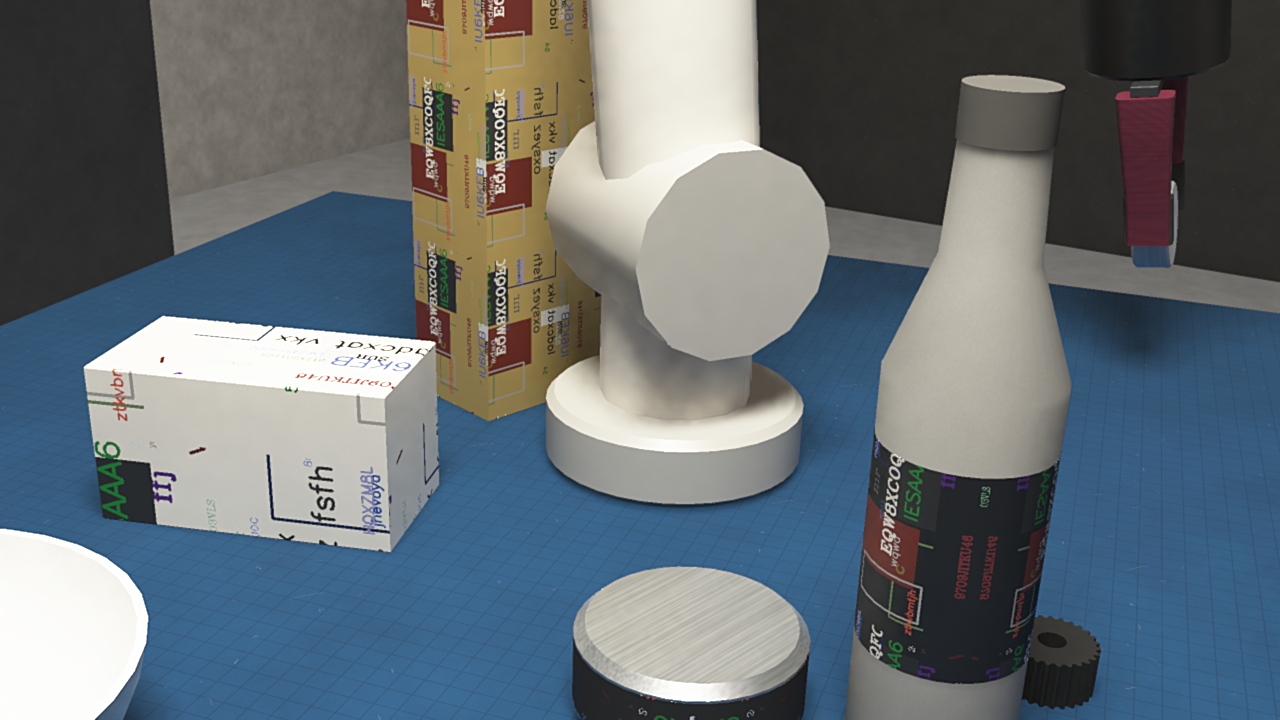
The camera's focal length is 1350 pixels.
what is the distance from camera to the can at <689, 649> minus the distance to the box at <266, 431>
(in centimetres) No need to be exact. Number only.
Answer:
-11
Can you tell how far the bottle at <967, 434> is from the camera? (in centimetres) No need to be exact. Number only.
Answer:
41
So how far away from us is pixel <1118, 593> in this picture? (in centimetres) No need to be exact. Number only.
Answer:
58
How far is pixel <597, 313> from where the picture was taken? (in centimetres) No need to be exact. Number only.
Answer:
76
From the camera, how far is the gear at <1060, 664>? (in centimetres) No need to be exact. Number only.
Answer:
49
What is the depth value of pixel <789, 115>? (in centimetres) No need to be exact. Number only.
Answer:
362
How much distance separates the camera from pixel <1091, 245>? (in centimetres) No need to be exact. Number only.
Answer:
332
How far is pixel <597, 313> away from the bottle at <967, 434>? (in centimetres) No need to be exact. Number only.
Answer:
37
